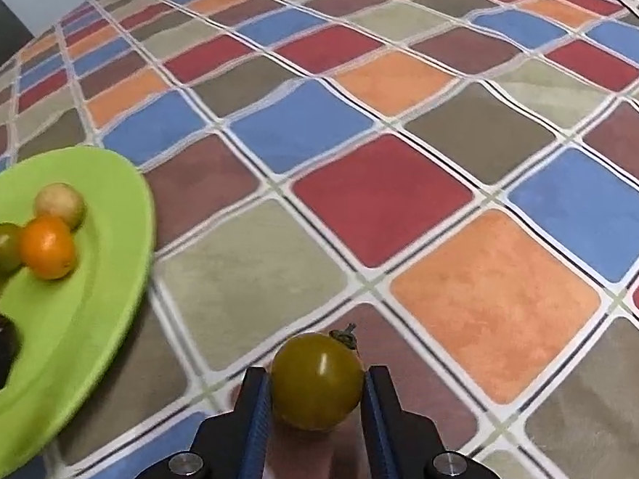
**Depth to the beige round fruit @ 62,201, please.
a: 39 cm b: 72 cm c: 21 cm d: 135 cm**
c

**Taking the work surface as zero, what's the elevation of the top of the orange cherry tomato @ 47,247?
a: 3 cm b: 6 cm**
a

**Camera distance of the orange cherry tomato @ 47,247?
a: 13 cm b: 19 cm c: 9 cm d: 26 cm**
b

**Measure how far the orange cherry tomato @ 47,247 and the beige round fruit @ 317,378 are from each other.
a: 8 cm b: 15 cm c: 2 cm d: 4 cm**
b

